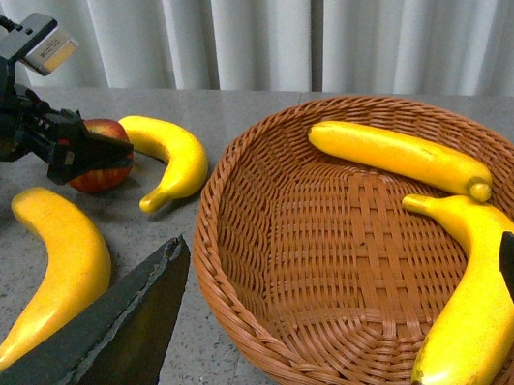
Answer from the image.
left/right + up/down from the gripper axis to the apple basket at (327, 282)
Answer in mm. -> The gripper should go 10 mm to the right and 144 mm down.
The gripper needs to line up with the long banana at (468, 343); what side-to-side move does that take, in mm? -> Maybe 73 mm to the right.
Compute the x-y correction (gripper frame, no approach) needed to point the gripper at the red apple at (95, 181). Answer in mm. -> The sideways and vertical offset from the gripper's axis to the red apple at (95, 181) is 203 mm to the left and 130 mm down.
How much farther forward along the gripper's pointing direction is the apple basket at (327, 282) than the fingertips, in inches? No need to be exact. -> Roughly 5 in.
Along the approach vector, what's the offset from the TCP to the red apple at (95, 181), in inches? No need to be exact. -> I'd say 9 in.
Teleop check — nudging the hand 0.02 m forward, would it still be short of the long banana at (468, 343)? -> Yes.
